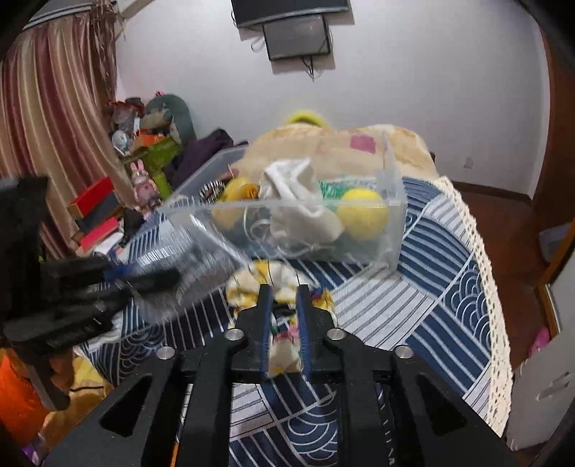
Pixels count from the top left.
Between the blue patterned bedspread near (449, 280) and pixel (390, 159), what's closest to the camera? The blue patterned bedspread near (449, 280).
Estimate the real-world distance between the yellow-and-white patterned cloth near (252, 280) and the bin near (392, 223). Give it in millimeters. 112 mm.
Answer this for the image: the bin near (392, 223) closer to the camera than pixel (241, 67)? Yes.
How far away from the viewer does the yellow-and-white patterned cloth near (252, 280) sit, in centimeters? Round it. 17 cm.
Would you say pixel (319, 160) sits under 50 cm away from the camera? Yes.
